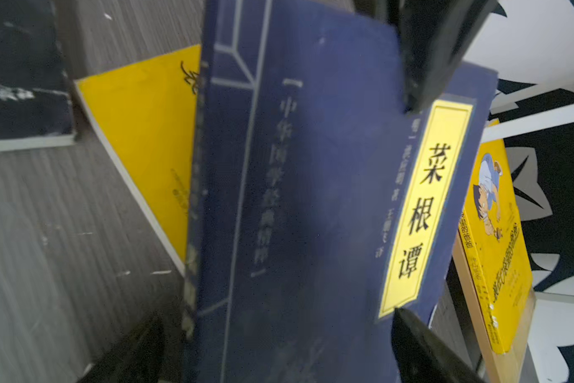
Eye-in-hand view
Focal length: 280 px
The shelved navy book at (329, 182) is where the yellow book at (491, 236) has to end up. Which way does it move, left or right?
left

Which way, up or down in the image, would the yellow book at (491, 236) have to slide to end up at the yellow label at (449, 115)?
up

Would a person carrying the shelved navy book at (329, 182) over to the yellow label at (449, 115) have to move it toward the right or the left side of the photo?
right

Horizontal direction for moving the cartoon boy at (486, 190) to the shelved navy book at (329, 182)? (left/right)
left

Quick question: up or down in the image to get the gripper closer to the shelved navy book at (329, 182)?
up

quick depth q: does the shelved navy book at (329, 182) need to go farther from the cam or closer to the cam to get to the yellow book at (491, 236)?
farther

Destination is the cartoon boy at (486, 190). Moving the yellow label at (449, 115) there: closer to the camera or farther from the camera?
farther

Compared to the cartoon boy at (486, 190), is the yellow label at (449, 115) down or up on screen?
up

